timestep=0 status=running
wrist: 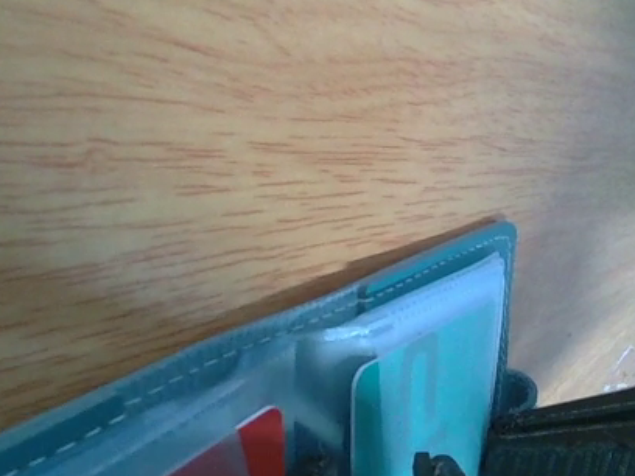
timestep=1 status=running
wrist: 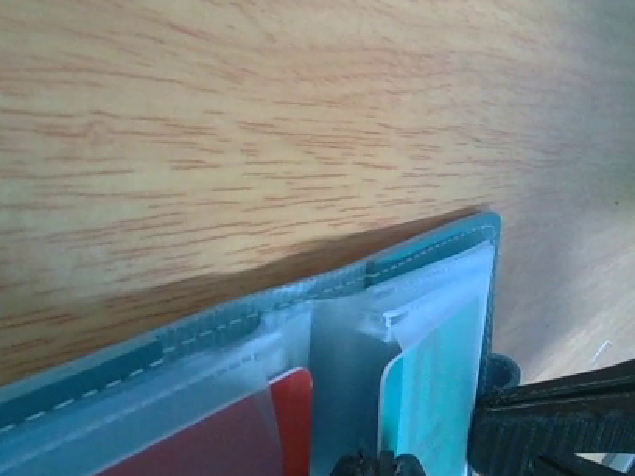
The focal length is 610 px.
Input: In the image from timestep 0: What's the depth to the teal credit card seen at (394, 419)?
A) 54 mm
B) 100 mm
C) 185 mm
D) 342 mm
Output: B)
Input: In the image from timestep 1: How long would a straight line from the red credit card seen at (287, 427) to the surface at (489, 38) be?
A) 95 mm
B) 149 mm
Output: A)
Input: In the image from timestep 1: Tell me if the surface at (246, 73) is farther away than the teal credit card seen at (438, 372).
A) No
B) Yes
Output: A)
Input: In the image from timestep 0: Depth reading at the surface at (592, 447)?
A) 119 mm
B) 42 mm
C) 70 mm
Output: A)
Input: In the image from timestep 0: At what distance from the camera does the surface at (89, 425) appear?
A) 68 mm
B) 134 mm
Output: A)
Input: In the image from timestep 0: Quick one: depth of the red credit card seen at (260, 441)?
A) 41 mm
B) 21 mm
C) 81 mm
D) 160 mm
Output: C)
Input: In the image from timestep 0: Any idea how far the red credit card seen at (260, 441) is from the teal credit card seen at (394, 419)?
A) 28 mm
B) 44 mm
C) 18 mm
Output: A)
